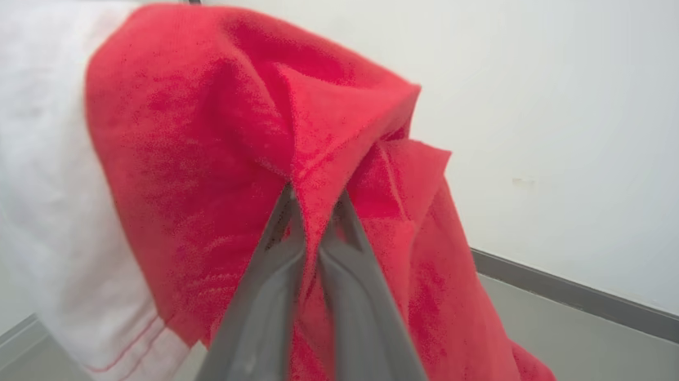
The surface at (20, 380) has a depth from the camera of 0.676 m.
The 3D distance between the surface at (656, 342) and the surface at (20, 380) comes to 1.041 m.
The camera is separated from the surface at (559, 84) by 0.491 m.
